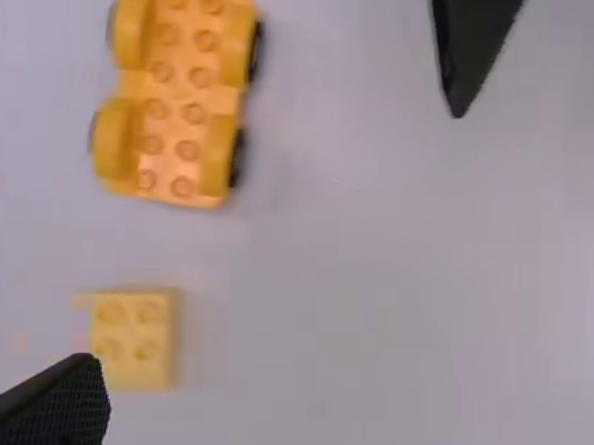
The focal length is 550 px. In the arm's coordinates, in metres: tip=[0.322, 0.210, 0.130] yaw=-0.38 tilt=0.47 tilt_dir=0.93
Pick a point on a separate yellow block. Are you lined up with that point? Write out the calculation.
Separate yellow block: at (133, 329)
Spot straight below the gripper: (321, 256)
Gap right in the picture ≈ -0.082 m
Gap up in the picture ≈ -0.027 m
Picture right, in the arm's axes = (cos(yaw), sin(yaw)) = (cos(-0.38), sin(-0.38)) = (0.929, -0.371)
Picture up, in the arm's axes = (-sin(yaw), cos(yaw)) = (0.371, 0.929)
Move = gap right × picture right + gap up × picture up = -0.082 × (0.929, -0.371) + (-0.027) × (0.371, 0.929) = (-0.086, 0.005) m
Target = tip + move = (0.322, 0.210) + (-0.086, 0.005) = (0.236, 0.215) m
Distance to move = √((-0.086)² + 0.005²) = 0.086 m
Lined up (within 0.02 m)? 0.086 ≥ 0.02, so no
